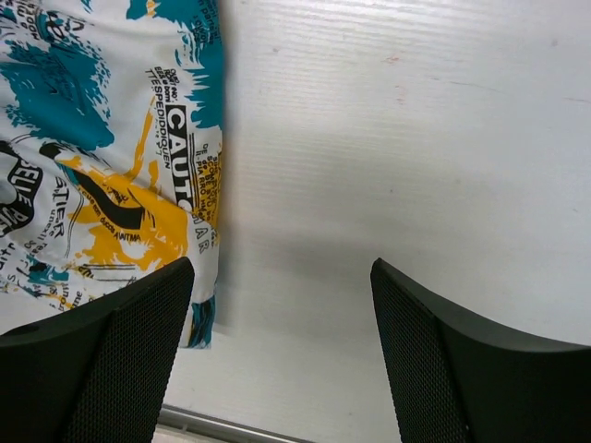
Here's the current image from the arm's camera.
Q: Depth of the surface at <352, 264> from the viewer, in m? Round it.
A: 0.24m, roughly.
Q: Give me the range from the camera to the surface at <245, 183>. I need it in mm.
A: The depth is 233mm.
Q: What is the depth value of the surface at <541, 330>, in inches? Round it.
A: 9in.
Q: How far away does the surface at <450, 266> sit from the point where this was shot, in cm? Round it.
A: It's 23cm away.
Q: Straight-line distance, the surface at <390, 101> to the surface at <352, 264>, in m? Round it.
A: I get 0.10m.
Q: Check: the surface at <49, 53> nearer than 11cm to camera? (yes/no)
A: No
